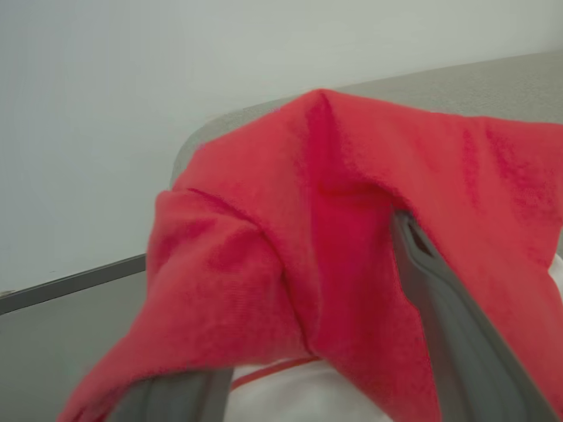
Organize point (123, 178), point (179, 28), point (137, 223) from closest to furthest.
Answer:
point (179, 28)
point (123, 178)
point (137, 223)

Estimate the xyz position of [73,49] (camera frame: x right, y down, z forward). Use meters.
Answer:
(-0.216, -0.169, 0.317)

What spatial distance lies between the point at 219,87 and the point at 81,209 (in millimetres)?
309

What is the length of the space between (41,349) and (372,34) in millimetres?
686

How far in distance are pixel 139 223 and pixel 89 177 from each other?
4.96 inches

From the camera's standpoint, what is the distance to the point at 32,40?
302 millimetres

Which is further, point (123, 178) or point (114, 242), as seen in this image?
point (114, 242)

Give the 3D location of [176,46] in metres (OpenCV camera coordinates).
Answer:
(-0.117, -0.185, 0.334)

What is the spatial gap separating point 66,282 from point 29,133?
30.4 cm

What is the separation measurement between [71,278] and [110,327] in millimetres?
139

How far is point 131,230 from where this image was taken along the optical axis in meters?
0.563

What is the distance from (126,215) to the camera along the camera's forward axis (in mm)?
532

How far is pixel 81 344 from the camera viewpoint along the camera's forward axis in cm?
49.0

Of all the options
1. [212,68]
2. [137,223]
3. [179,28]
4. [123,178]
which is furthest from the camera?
[137,223]

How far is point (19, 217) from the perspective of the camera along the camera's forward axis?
47.8cm

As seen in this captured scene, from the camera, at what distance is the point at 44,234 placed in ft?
1.707

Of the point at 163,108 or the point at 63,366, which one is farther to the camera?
the point at 63,366

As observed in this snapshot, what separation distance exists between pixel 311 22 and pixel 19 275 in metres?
0.677

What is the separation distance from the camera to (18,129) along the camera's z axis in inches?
14.63

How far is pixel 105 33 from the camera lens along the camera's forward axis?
1.018 feet

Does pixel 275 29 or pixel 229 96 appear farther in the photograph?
pixel 229 96

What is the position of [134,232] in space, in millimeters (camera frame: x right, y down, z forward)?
(-270, 40, 569)

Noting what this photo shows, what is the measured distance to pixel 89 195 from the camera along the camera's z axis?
1.569ft
